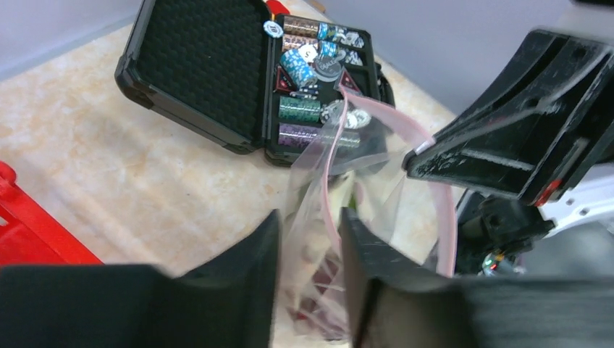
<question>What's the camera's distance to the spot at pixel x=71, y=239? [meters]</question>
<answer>about 0.21 m</answer>
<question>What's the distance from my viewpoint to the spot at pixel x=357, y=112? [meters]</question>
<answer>about 0.23 m</answer>
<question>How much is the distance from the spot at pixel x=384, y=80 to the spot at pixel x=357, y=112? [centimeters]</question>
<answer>about 47 cm</answer>
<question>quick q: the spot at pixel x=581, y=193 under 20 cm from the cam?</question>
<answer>no</answer>
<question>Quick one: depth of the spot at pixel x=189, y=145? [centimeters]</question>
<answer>about 52 cm</answer>
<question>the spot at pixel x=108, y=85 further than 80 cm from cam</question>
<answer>no</answer>
